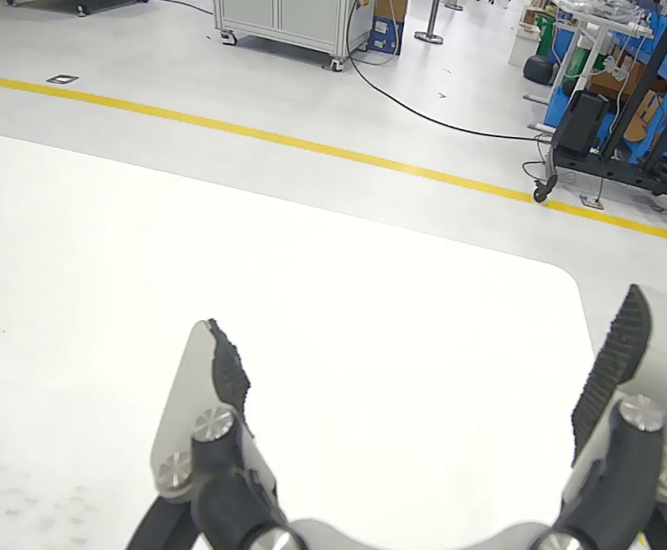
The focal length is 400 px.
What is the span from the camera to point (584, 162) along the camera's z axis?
1.830m

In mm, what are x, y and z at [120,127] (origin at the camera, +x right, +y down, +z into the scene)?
(-1026, -721, 2105)

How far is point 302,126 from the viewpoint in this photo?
2275 mm

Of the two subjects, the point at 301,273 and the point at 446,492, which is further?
the point at 301,273

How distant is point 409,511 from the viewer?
237 millimetres

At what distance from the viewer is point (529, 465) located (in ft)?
0.847

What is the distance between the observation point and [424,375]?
0.309 metres

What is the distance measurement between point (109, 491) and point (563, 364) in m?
0.354

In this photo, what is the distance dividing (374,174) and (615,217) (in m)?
1.274

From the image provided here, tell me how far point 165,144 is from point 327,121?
87.7 centimetres

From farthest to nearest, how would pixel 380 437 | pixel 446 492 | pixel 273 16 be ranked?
1. pixel 273 16
2. pixel 380 437
3. pixel 446 492

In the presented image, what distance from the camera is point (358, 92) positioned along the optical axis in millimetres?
2726

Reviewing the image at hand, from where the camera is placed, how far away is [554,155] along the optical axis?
1.855m

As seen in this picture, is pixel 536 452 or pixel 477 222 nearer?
pixel 536 452

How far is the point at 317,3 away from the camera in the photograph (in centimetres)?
280.2

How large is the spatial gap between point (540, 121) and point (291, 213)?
2.951 m

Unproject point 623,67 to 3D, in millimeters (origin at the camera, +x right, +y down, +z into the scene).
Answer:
(1787, -1306, 2151)

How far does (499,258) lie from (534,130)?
2.664 meters

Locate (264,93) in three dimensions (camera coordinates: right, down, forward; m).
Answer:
(-0.408, -1.127, 2.564)

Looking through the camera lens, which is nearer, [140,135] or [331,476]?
[331,476]

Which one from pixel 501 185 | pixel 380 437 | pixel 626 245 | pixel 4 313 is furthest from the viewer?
pixel 501 185

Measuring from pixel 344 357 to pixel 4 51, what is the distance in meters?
3.621

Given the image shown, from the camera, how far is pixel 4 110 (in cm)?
217.0
